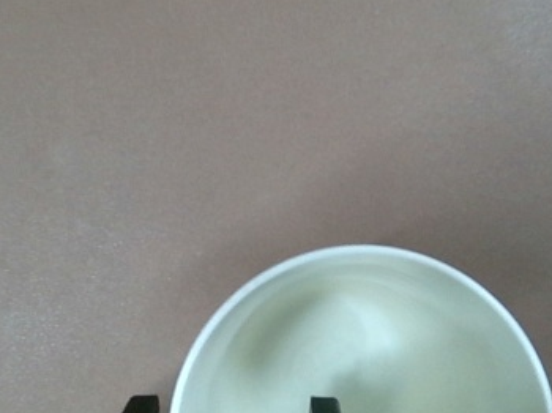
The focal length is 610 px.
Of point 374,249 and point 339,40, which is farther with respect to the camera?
point 339,40

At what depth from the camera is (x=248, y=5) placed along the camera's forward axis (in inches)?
8.48

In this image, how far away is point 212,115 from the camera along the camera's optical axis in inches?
8.30

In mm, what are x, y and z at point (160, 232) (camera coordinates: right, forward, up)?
(-39, 206, -9)

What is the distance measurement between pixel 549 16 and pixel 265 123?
107 mm

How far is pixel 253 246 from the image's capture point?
20.6 cm

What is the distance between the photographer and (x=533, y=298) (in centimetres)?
20.6

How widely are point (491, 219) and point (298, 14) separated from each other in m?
0.097

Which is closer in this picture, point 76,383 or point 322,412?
point 322,412

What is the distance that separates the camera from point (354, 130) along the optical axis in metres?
0.211

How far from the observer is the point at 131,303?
0.204 m

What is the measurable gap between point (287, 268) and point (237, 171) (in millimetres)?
84

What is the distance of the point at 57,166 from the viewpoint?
20.8cm

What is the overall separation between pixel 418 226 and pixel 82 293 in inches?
4.55

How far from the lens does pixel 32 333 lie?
20.2 centimetres

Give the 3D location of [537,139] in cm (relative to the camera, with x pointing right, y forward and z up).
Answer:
(9.0, 21.2, 2.3)

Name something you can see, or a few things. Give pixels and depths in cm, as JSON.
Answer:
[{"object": "cup", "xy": [407, 374], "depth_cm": 18.7}]
